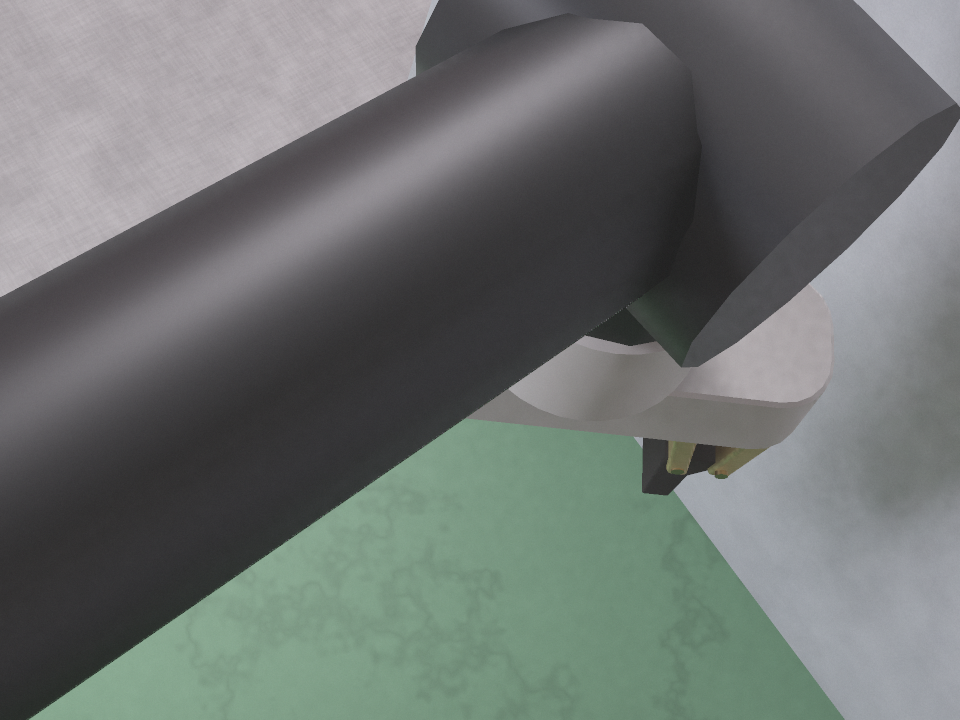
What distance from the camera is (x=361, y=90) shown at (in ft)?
6.236

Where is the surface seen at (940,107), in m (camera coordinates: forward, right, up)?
(0.456, 0.104, 0.057)

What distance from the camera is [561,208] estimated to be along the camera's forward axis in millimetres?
418

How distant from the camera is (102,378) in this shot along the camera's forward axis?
1.162 ft

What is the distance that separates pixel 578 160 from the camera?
16.66 inches

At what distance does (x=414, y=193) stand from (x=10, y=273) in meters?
1.403

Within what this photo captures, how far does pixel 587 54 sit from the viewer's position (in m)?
0.439

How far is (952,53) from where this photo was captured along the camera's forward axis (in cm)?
62.0

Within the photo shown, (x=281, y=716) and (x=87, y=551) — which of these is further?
(x=281, y=716)

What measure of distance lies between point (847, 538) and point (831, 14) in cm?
38.3

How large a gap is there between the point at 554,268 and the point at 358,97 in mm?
1502

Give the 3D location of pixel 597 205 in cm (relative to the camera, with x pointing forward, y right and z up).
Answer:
(42.4, 2.5, 3.2)

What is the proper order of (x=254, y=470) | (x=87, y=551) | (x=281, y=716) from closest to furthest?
1. (x=87, y=551)
2. (x=254, y=470)
3. (x=281, y=716)

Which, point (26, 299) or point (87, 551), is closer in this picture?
point (87, 551)

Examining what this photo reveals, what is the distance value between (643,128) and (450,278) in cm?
6.5

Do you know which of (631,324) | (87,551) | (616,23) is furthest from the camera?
(631,324)

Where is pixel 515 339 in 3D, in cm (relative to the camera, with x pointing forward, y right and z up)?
(41.4, 0.7, 0.4)

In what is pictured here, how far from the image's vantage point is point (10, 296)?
377mm

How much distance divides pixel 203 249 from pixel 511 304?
0.218ft

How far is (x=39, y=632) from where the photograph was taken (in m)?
0.341

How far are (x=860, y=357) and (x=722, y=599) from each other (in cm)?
18.9

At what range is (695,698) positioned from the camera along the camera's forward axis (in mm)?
867

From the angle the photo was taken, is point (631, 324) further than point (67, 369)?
Yes
